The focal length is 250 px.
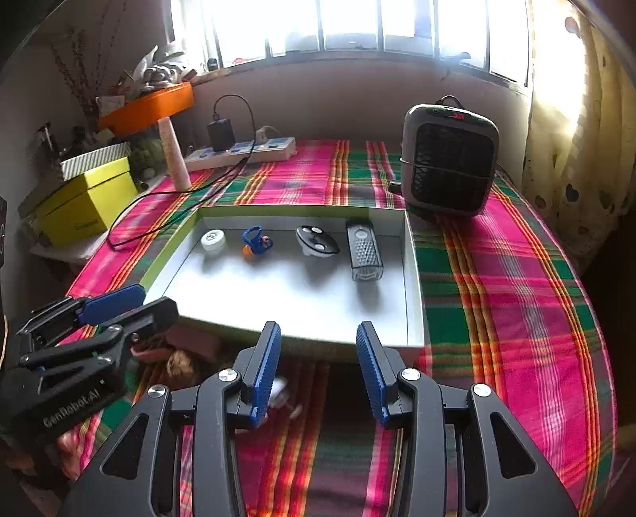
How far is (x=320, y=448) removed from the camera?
0.12m

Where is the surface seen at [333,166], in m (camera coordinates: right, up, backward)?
(0.030, 0.171, -0.390)

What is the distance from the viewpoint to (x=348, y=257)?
9.20 inches

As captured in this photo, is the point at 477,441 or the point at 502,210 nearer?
the point at 477,441

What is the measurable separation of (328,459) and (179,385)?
0.372 feet

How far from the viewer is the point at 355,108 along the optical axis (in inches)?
19.33

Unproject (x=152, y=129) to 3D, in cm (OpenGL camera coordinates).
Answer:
(-39.4, 33.2, -42.5)

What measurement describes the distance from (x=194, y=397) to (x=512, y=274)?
0.29 meters

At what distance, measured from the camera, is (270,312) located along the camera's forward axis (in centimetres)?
19.9

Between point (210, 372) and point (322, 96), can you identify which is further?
point (322, 96)

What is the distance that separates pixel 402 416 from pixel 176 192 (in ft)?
1.48

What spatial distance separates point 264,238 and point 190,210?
182 mm

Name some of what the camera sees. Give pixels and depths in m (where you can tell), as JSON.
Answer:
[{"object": "grey heater", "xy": [449, 158], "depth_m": 0.221}, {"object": "curtain", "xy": [568, 131]}, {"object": "white round jar", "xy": [213, 240], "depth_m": 0.242}, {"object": "golden-brown ball", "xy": [179, 364], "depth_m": 0.143}, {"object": "brown block", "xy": [195, 341], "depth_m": 0.162}]

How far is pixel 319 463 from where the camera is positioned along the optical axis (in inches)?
4.61

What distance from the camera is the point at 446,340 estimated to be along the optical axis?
16.7 centimetres

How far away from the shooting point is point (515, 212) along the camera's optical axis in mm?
280

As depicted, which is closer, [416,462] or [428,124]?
[416,462]

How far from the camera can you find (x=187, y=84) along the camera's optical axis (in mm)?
435
